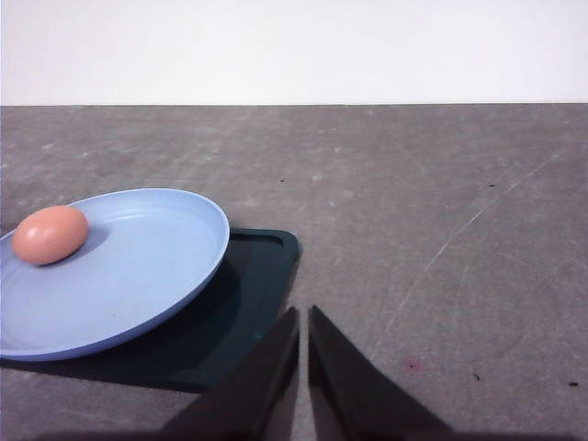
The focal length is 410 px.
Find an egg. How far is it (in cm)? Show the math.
Position in the image: (50, 234)
Edges: (37, 211), (62, 259)
Apparent size = sqrt((62 - 37)^2 + (259 - 211)^2) = 54 px
Real size ≈ 4.4 cm
Distance from the camera = focal length * real size / apparent size = 410 * 4.4 / 54 = 33.4 cm
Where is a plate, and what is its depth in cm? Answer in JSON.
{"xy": [148, 266], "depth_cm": 33.8}
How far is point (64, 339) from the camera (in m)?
0.28
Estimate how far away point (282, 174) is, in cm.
49.2
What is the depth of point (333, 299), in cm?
30.7
